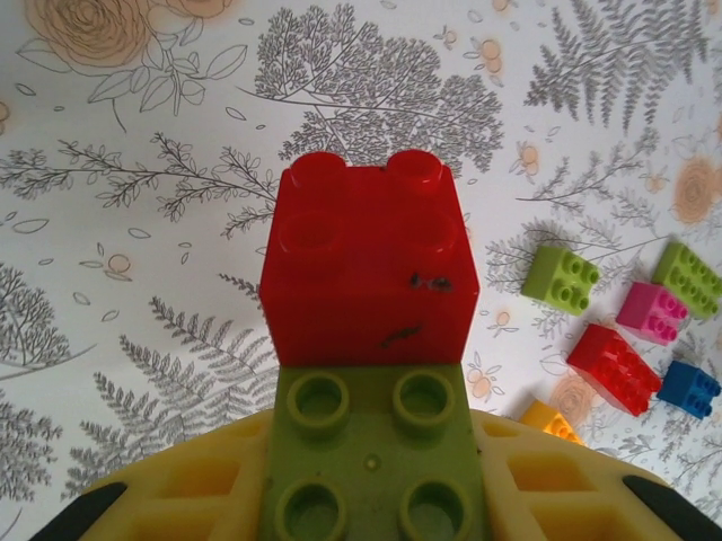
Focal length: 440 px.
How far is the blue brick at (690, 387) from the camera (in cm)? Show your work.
Physical size ≈ 3.0 cm
Opposite edges: (681, 407), (700, 370)
Size in pixels = sqrt((700 - 681)^2 + (407 - 370)^2) = 42 px
Distance = focal length * physical size / size in pixels = 440 * 3.0 / 42 = 31.4 cm
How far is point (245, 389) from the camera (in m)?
0.203
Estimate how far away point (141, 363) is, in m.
0.184
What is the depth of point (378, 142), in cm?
21.1
